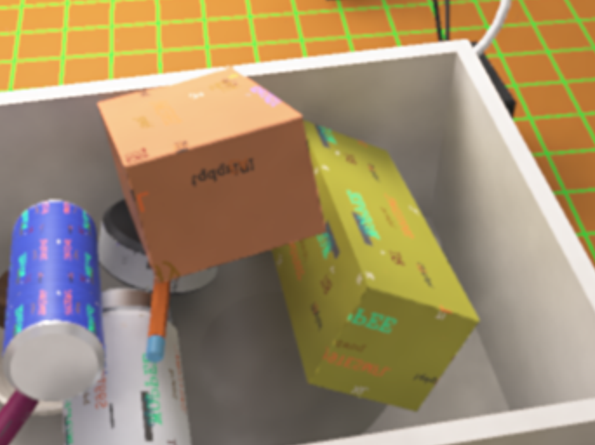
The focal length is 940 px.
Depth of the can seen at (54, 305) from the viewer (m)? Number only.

0.490

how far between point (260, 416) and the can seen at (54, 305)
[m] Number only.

0.179

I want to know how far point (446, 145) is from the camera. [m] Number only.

0.703

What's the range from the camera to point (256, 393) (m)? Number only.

0.623

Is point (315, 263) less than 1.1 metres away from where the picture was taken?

Yes

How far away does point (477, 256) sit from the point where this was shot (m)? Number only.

0.669

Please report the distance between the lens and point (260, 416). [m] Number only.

0.612

